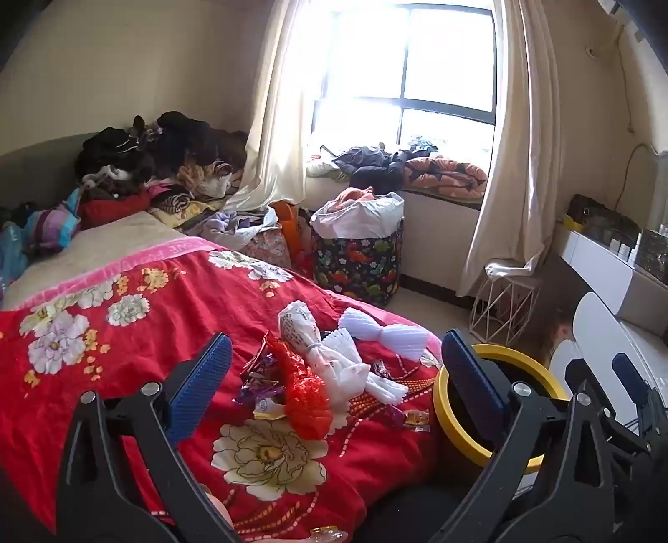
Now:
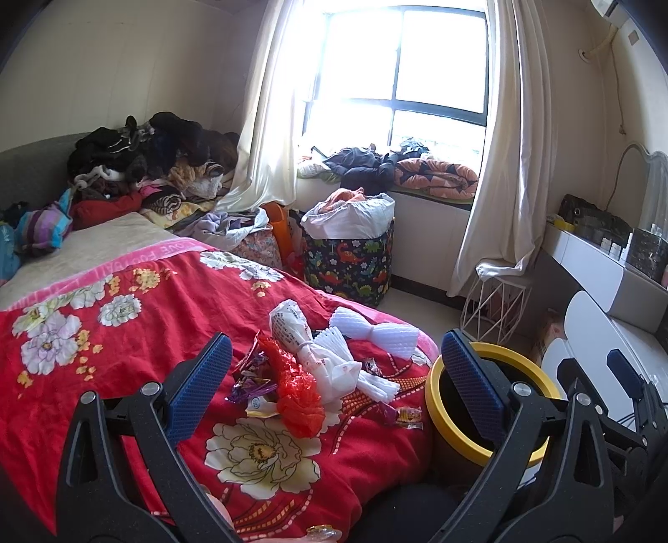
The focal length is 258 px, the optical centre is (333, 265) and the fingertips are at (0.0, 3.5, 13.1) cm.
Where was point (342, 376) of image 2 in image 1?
[350, 379]
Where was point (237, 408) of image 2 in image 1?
[245, 409]
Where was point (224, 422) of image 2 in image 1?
[231, 424]
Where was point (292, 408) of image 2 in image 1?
[299, 410]
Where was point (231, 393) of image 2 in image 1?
[238, 395]
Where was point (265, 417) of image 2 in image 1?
[272, 418]
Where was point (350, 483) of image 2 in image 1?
[356, 485]
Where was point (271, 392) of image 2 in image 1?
[279, 393]
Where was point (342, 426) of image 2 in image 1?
[349, 429]
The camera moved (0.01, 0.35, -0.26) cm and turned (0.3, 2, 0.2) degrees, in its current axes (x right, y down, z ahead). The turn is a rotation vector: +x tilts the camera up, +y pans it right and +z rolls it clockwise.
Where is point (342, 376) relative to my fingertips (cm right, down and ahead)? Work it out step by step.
Same point in image 1: (350, 379)
Lens distortion: small
With the camera's turn undone = (350, 379) rotated by (-0.3, -2, -0.2) degrees = (341, 380)
Disparity in y = 380 - 376 = 4 px, too small to triangulate
Depth: about 29.0 cm
Right of the camera: about 1.1 cm
Down from the camera: about 13.4 cm
Offset = (right, down, depth) - fingertips = (1.1, 13.4, 29.0) - (0.0, 3.5, 13.1) = (1.1, 9.9, 15.9) cm
Between the fingers? no
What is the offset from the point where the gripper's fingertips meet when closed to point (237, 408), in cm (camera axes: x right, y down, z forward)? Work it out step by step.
Same point in image 1: (245, 409)
Lens distortion: too large to triangulate
Depth: about 24.9 cm
Right of the camera: about -11.1 cm
Down from the camera: about 16.4 cm
Offset = (right, down, depth) - fingertips = (-11.1, 16.4, 24.9) - (0.0, 3.5, 13.1) = (-11.1, 12.9, 11.8) cm
Between the fingers? no
